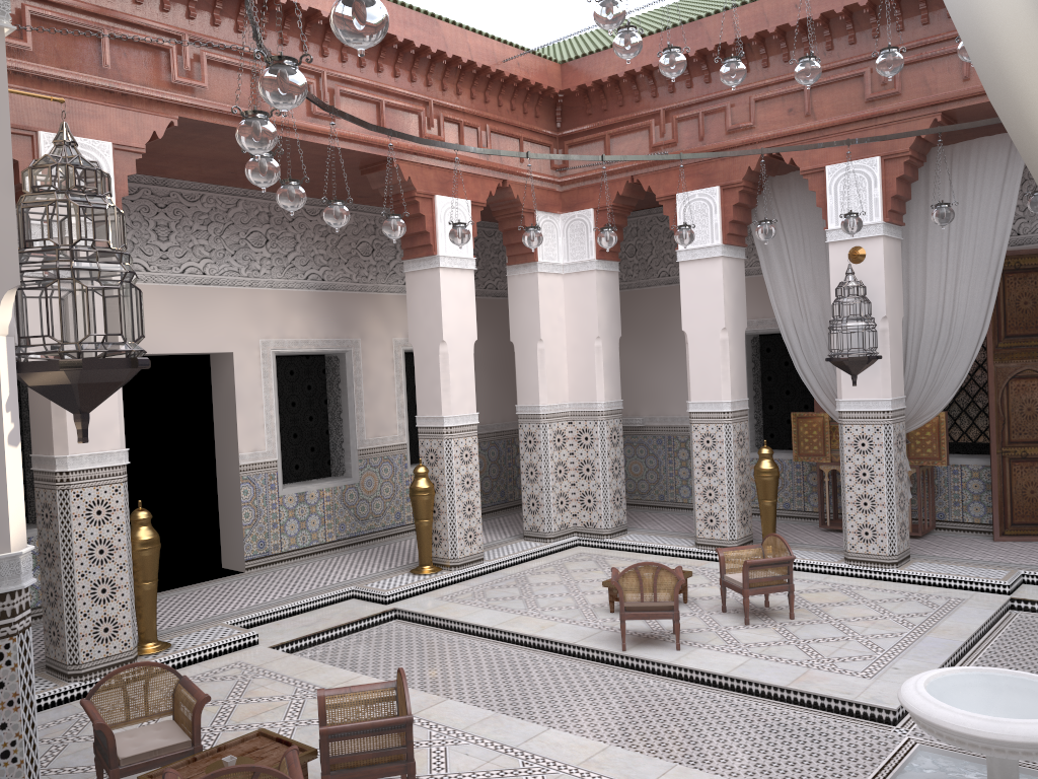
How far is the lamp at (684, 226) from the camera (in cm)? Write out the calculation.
Edges: (679, 159), (693, 242)
Physical size ≈ 32.9 cm
Apparent size = √((693 - 679)² + (242 - 159)²) = 84 px
Focal length ≈ 900 px
Depth = focal length × physical size / apparent size = 900 × 32.9 / 84 = 352.5 cm
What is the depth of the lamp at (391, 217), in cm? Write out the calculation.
Edges: (391, 138), (389, 239)
Physical size ≈ 33.1 cm
Apparent size = √((391 - 389)² + (239 - 138)²) = 101 px
Depth = focal length × physical size / apparent size = 900 × 33.1 / 101 = 295.0 cm
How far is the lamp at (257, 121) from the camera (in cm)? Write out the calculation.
Edges: (252, 63), (280, 171)
Physical size ≈ 25.6 cm
Apparent size = √((280 - 252)² + (171 - 63)²) = 112 px
Depth = focal length × physical size / apparent size = 900 × 25.6 / 112 = 205.7 cm
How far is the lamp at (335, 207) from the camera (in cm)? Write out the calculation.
Edges: (335, 117), (334, 231)
Physical size ≈ 33.8 cm
Apparent size = √((335 - 334)² + (231 - 117)²) = 114 px
Depth = focal length × physical size / apparent size = 900 × 33.8 / 114 = 266.8 cm
